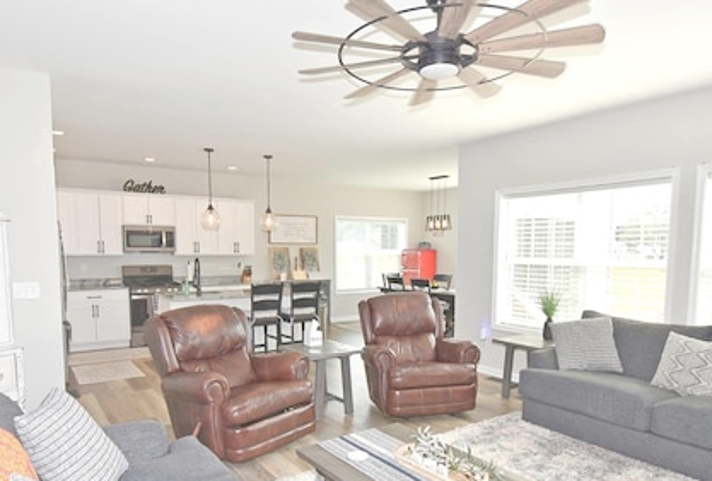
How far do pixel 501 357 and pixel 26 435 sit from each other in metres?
4.64

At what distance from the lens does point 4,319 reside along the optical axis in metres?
3.15

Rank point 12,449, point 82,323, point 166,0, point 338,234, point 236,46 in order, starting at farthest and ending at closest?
point 338,234 > point 82,323 > point 236,46 > point 166,0 > point 12,449

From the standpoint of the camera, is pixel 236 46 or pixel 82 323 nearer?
pixel 236 46

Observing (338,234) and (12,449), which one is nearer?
(12,449)

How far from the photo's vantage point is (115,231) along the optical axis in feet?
23.2

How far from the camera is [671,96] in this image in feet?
13.7

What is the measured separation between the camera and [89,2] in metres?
2.63

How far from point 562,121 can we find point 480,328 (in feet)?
7.65

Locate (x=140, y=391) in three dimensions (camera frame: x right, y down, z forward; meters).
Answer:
(-2.16, 1.53, 4.92)

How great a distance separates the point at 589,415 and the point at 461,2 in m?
2.92

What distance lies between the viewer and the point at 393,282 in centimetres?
876

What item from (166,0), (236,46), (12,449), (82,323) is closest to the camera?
(12,449)

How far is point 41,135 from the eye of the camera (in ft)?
12.0

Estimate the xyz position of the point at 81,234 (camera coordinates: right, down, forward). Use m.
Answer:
(-3.68, -0.06, 6.78)

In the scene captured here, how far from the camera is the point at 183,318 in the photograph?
12.0ft

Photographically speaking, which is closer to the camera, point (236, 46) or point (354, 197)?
point (236, 46)

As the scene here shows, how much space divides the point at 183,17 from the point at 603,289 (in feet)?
13.6

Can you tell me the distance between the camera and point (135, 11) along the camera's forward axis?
8.93ft

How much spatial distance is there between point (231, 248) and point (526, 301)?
15.4 feet

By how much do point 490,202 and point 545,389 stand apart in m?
2.44

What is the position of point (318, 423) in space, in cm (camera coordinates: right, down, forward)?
(-31, 151, 399)

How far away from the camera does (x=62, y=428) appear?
1863 mm
